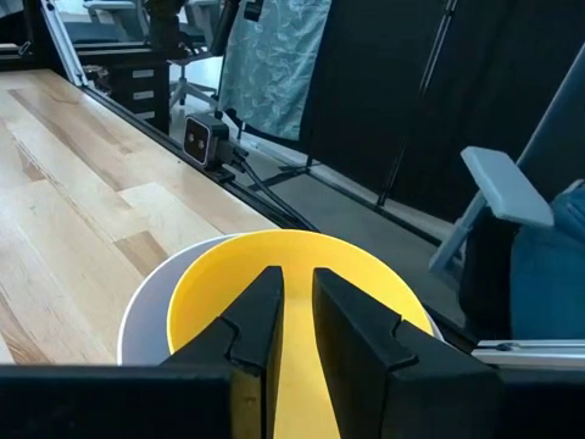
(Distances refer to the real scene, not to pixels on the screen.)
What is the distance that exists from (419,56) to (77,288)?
1.993 metres

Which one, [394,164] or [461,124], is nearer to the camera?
[461,124]

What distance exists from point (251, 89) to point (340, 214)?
1209mm

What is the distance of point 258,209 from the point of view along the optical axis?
402 mm

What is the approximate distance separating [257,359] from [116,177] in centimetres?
39.6

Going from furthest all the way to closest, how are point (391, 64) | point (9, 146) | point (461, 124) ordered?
point (391, 64), point (461, 124), point (9, 146)

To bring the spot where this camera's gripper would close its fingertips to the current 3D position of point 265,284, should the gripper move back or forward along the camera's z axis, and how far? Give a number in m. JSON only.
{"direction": "back", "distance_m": 0.019}

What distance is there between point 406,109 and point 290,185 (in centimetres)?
75.0

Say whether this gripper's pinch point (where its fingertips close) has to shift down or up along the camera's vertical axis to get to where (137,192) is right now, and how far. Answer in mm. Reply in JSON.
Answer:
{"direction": "up", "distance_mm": 48}

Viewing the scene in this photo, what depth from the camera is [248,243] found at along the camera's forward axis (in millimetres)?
222

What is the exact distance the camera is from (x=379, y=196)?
7.308 ft

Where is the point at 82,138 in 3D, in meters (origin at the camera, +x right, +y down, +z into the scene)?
(-0.260, -0.100, 0.469)

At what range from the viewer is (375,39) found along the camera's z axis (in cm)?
207.0

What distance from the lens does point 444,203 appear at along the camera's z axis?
1995 mm

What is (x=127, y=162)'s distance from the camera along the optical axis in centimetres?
43.4

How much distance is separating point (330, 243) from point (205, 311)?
81mm

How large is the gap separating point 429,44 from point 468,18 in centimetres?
19.7

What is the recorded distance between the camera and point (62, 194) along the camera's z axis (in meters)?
0.364

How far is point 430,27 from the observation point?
1.853 metres

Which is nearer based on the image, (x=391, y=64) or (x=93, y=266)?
(x=93, y=266)

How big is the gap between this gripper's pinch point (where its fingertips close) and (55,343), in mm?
202

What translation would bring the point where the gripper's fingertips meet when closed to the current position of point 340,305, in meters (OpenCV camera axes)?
(0.007, -0.003, -0.029)

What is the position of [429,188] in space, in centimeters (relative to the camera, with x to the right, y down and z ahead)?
(68.2, -15.5, 202.8)

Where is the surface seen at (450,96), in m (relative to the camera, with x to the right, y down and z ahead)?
(0.713, -0.556, 1.846)

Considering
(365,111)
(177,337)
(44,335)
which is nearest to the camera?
(177,337)

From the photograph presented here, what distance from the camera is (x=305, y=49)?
7.811ft

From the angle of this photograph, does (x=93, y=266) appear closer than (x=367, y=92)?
Yes
